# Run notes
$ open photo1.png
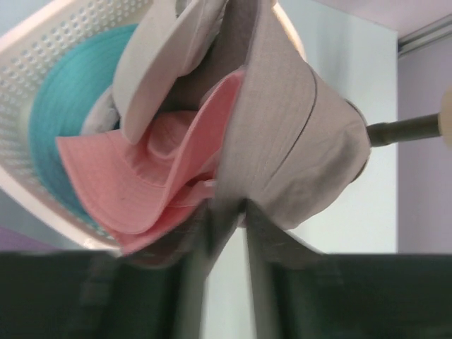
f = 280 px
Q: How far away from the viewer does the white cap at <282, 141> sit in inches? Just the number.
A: 6.2
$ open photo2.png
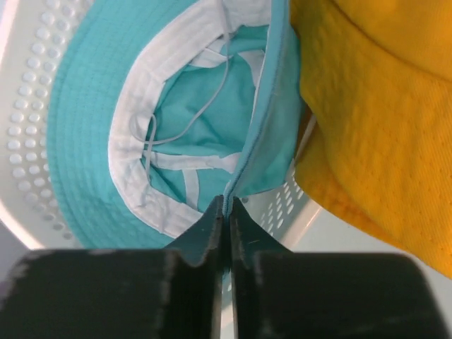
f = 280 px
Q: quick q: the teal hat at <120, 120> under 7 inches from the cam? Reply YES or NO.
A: NO
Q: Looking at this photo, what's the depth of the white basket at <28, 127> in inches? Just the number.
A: 9.1
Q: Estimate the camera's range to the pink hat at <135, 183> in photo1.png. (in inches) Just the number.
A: 11.0
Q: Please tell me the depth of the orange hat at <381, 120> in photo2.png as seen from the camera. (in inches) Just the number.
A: 3.9
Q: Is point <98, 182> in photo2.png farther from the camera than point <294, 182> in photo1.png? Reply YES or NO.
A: YES
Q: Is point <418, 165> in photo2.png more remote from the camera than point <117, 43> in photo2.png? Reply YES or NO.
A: NO
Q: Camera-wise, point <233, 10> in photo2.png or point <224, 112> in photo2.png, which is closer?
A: point <233, 10> in photo2.png
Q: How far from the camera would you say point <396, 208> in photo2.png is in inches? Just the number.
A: 3.8
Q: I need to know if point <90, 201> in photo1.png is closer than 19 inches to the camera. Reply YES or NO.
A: YES
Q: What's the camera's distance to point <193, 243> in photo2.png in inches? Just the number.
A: 3.4
